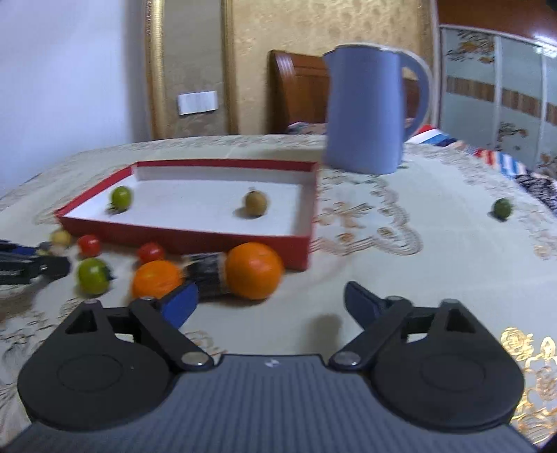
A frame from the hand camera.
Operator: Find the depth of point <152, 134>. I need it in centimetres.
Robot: Point <152, 134> lies at roughly 98.3 cm from the camera.
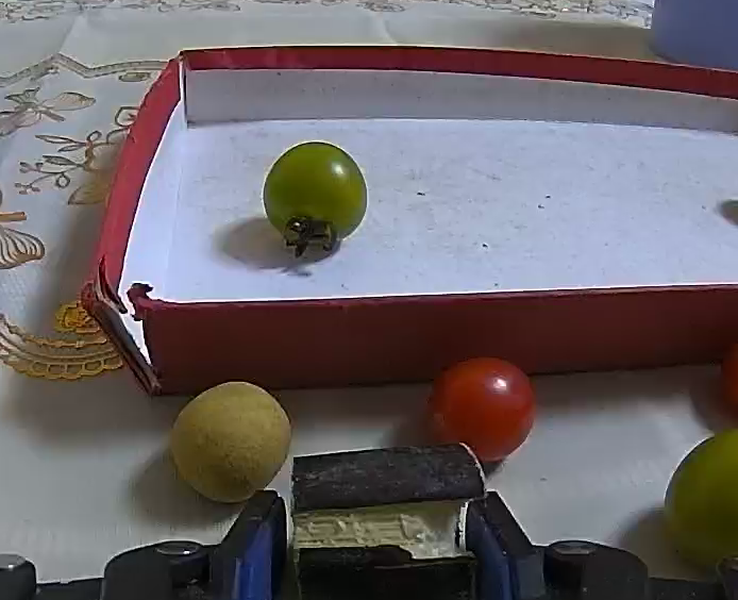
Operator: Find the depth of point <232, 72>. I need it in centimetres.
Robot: Point <232, 72> lies at roughly 34.3 cm from the camera.
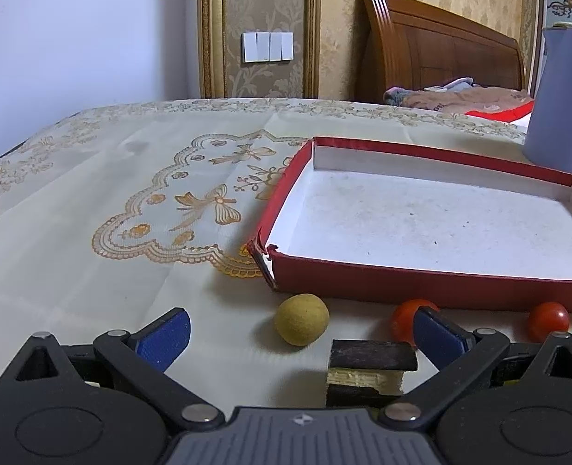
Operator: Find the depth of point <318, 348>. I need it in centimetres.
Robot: Point <318, 348> lies at roughly 17.1 cm from the camera.
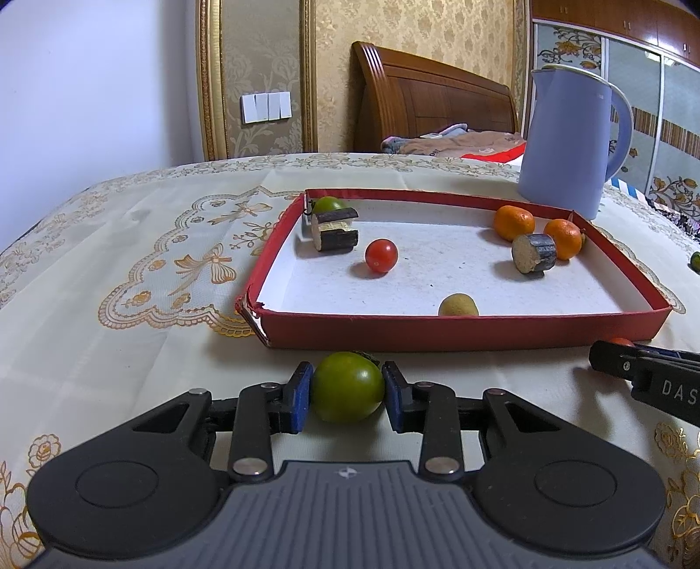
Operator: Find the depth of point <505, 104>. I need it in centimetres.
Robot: Point <505, 104> lies at roughly 200.3 cm from the camera.
